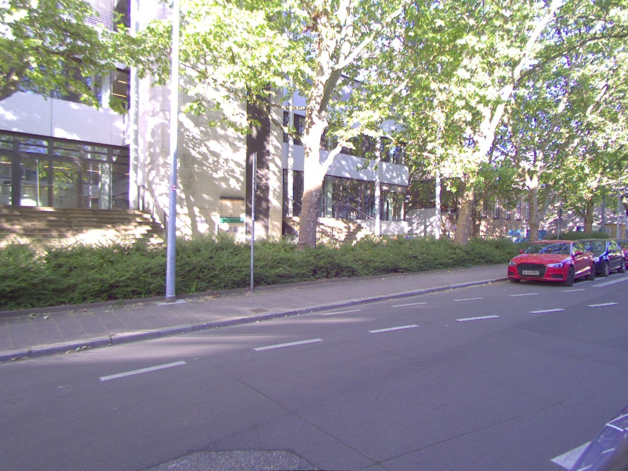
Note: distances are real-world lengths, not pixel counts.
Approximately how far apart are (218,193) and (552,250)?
1321cm

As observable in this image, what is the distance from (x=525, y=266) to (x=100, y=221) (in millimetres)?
14777

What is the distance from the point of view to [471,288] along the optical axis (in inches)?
453

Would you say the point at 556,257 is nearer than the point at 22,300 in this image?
No

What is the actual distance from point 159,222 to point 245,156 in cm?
493

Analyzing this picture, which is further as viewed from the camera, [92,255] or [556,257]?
[556,257]

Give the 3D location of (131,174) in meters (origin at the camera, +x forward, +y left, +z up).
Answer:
(15.98, 7.57, 2.43)

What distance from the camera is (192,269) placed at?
9.07m

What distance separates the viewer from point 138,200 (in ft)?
55.8

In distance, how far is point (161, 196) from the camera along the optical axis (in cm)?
1637

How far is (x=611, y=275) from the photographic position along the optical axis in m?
15.0

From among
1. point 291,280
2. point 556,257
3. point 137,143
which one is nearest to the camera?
point 291,280

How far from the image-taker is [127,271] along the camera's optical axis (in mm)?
7914

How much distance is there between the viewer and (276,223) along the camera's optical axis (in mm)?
19745

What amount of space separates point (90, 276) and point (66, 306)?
0.66 meters

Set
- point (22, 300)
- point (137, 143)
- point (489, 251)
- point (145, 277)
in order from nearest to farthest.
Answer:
1. point (22, 300)
2. point (145, 277)
3. point (137, 143)
4. point (489, 251)

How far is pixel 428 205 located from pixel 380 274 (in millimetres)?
33014

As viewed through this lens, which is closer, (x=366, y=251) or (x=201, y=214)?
(x=366, y=251)

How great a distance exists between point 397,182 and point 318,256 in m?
24.4

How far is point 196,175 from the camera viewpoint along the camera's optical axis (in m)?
16.8

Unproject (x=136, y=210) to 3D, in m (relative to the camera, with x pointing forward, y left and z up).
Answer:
(15.98, 7.34, 0.98)

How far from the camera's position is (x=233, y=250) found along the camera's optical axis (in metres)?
10.5

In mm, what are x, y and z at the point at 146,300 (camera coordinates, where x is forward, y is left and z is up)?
(7778, 3368, -1259)
